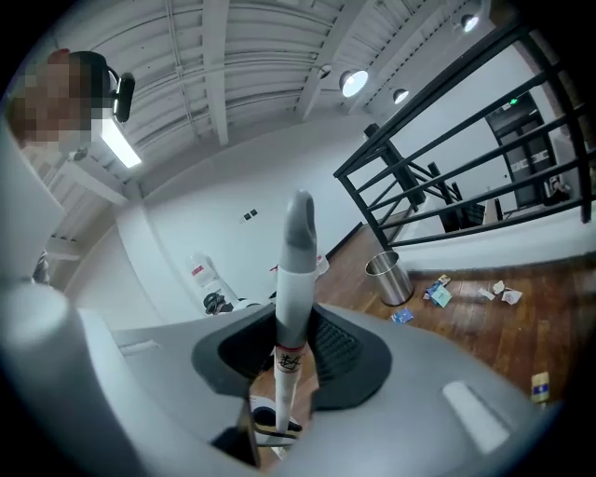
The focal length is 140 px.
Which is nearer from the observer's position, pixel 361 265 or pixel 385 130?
pixel 385 130

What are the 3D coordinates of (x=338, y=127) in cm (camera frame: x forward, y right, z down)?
(297.9, 110.7, -272.4)

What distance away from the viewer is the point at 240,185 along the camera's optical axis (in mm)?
2102

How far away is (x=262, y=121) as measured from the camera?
2.340 metres

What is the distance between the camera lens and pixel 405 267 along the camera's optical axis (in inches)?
37.43

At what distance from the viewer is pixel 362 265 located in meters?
1.497

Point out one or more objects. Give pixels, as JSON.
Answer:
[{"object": "grey-tipped stick", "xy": [296, 267]}]

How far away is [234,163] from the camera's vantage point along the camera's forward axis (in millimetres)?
2097

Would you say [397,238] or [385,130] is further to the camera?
[397,238]

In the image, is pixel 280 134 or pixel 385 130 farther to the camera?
pixel 280 134

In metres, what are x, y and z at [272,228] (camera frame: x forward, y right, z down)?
(2.174, -0.353, -0.088)

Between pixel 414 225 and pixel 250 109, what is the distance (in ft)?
9.998

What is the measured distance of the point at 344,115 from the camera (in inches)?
124.61

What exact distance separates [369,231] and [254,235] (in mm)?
1907

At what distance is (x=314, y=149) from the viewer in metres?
2.623

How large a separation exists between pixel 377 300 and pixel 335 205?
1.986 meters

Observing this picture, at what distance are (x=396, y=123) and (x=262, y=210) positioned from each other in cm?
195.7

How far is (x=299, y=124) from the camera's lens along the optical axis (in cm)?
260.4
